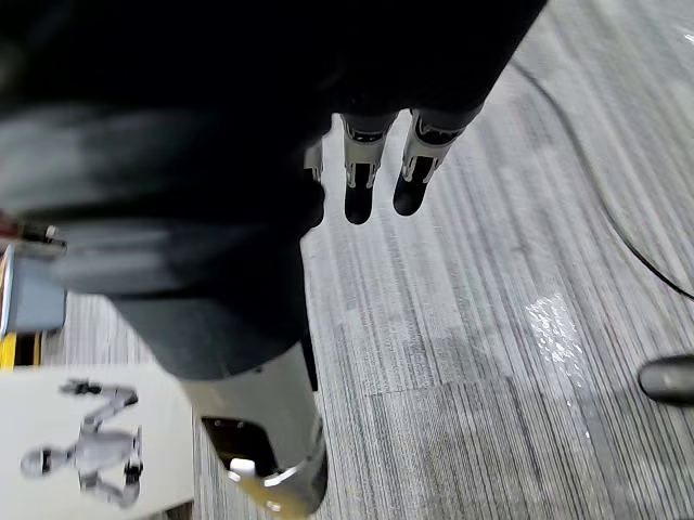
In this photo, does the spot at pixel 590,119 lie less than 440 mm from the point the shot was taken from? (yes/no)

no

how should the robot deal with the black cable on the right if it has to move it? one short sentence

Grip it lightly and lift it slowly without yanking, since it may be plugged in.

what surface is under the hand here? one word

Floor

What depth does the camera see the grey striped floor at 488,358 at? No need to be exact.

Estimated at 567 mm.

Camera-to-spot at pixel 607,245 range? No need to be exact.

513 mm or so.

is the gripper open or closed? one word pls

Open

